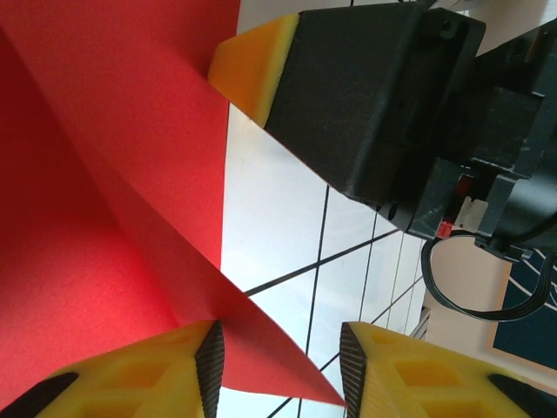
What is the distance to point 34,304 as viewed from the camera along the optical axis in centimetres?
10.2

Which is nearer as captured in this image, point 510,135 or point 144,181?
point 510,135

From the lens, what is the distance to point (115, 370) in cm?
6.6

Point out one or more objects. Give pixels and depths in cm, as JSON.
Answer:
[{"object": "paper", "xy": [104, 174], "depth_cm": 11.1}]

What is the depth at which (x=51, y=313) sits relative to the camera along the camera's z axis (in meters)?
0.106

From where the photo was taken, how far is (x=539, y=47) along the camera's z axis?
8.6cm

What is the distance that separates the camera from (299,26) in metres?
0.100

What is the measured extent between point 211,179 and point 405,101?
0.084 m

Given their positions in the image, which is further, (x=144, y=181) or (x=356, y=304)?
(x=356, y=304)

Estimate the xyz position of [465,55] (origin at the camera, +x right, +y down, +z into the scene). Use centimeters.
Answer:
(5.5, -4.6, 10.0)

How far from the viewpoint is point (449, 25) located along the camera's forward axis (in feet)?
0.323

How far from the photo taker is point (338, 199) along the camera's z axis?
0.816 ft

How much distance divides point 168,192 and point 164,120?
0.088 ft

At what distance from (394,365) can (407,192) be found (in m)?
0.055

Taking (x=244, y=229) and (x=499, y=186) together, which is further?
(x=244, y=229)

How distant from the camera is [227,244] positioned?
0.542 ft

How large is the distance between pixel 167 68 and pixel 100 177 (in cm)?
4.5

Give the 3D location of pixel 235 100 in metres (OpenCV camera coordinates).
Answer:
(-0.014, -0.037, 0.114)
